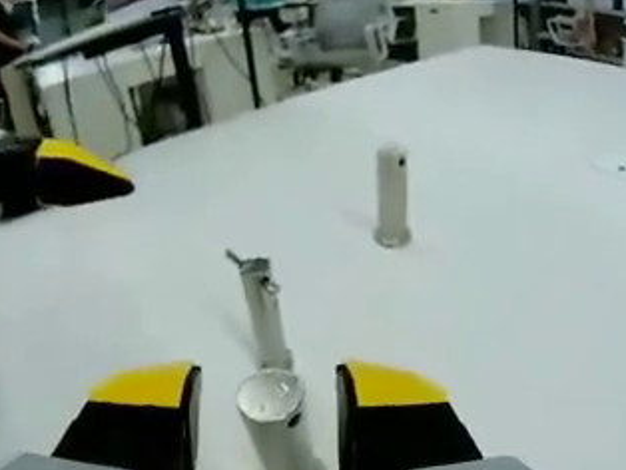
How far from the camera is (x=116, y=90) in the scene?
1643mm

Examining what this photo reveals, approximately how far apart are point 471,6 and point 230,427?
12.109 ft

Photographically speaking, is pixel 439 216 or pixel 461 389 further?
pixel 439 216

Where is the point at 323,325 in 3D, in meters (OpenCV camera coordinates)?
(0.007, 0.049, 0.224)

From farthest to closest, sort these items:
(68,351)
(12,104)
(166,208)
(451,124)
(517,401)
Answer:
(12,104) → (451,124) → (166,208) → (68,351) → (517,401)

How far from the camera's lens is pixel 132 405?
0.082 metres

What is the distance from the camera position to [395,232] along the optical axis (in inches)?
10.83

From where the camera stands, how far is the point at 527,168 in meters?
0.352

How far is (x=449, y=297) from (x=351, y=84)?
1.763 feet

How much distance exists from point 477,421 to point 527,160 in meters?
0.285

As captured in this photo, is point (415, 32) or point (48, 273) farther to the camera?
point (415, 32)

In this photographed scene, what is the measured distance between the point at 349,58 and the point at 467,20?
1352 mm

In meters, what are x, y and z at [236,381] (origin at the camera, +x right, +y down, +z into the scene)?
(-0.035, 0.072, 0.195)

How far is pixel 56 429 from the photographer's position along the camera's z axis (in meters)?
0.165

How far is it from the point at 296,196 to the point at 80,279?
7.36 inches

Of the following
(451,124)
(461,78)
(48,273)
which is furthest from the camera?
(461,78)

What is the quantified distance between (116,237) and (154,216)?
0.041 m

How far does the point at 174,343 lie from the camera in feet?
0.716

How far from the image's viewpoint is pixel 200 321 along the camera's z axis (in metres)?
0.233

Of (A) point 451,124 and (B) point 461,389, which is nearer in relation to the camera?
(B) point 461,389

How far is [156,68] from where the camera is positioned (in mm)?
1779

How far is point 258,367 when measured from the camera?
0.203 metres

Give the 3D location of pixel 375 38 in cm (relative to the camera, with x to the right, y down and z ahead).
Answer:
(40.5, -115.8, 232.5)
